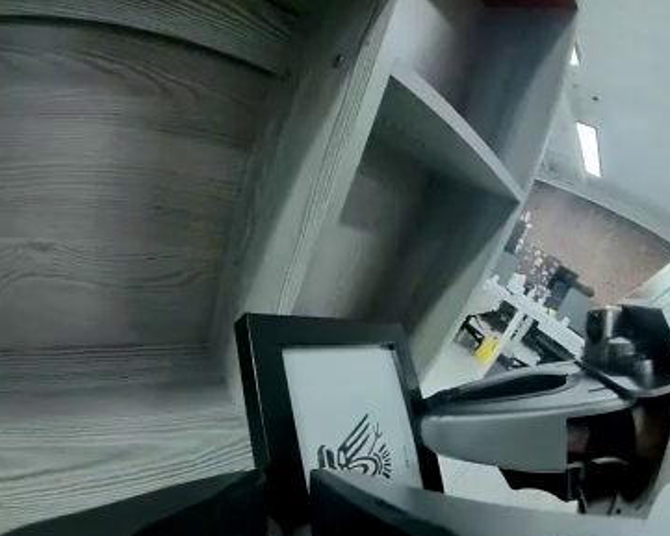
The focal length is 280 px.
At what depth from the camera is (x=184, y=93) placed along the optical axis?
19.4cm

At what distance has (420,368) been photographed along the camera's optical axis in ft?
1.227

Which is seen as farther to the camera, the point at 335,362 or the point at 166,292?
the point at 166,292

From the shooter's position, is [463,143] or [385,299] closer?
[463,143]

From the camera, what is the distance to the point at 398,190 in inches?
14.79

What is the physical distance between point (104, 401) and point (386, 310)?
383 mm

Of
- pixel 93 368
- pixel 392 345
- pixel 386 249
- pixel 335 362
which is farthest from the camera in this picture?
pixel 386 249

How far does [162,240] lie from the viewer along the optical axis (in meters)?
0.224

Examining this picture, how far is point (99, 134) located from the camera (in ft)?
0.542

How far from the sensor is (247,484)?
0.073 meters

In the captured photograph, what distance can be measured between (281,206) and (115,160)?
0.140 metres

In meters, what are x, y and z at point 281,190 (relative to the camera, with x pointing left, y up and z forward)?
(0.037, 0.056, 0.196)

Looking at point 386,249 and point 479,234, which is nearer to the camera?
point 479,234

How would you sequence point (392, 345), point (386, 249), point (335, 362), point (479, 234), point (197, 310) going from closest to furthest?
point (335, 362), point (392, 345), point (197, 310), point (479, 234), point (386, 249)

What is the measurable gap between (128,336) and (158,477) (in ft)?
0.497

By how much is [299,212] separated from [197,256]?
13.4 centimetres

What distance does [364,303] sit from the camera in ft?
1.424

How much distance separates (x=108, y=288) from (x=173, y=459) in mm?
163

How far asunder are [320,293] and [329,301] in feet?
0.077

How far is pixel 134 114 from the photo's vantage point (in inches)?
6.96

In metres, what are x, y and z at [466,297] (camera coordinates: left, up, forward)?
(-0.167, -0.033, 0.344)

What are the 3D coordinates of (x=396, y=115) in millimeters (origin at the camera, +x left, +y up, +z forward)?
(-48, 117, 211)

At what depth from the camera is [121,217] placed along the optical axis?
196 mm
